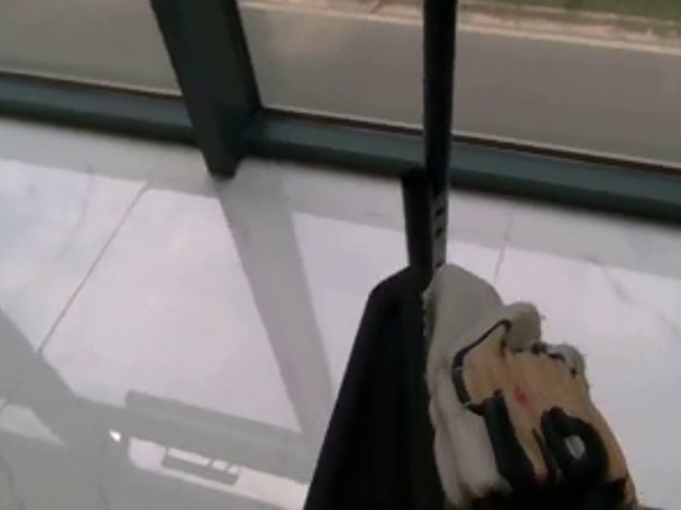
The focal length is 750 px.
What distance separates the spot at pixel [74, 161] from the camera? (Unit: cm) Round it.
175 centimeters.

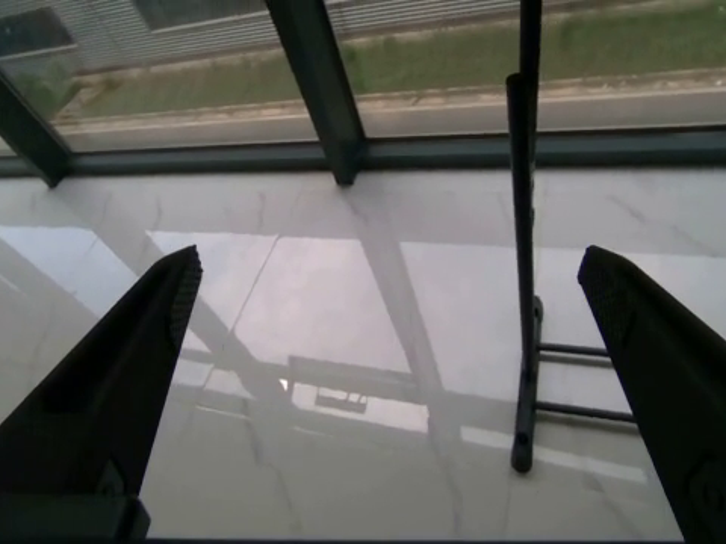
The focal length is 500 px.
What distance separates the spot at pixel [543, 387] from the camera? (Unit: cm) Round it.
110 centimeters.

